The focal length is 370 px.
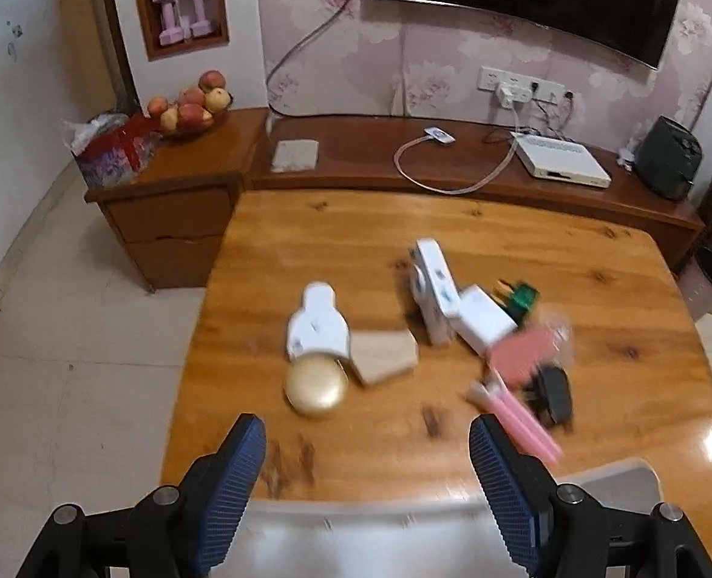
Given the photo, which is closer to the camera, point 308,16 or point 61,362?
point 308,16

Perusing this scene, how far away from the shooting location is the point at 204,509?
6.7cm

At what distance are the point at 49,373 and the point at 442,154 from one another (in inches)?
61.66

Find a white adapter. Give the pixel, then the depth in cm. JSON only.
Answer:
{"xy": [485, 319], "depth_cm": 33.9}

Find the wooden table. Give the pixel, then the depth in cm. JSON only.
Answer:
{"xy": [606, 283], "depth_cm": 41.3}

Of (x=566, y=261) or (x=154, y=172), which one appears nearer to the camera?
(x=566, y=261)

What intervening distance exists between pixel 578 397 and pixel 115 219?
1.163m

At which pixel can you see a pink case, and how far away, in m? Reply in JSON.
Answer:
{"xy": [524, 353], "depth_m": 0.310}

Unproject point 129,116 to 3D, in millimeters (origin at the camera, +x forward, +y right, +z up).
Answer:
(792, -604, 480)

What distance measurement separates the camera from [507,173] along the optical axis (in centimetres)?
105.5

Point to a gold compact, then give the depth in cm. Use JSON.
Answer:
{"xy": [316, 389], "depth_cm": 30.4}

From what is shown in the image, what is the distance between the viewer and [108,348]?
107.3cm

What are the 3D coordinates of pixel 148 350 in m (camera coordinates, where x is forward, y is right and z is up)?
(1.074, -0.680, -0.186)

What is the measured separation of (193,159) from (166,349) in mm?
594

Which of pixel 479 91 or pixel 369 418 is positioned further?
pixel 479 91

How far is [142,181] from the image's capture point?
2.755 ft

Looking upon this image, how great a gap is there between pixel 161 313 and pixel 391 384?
1093 millimetres

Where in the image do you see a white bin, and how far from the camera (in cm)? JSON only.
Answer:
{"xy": [424, 520], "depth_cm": 24.6}

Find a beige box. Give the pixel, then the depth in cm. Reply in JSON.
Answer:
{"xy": [385, 357], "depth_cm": 31.6}

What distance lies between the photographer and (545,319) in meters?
0.374

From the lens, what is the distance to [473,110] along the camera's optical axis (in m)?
1.222

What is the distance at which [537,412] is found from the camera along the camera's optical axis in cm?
30.2

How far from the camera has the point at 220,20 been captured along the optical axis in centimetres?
85.7
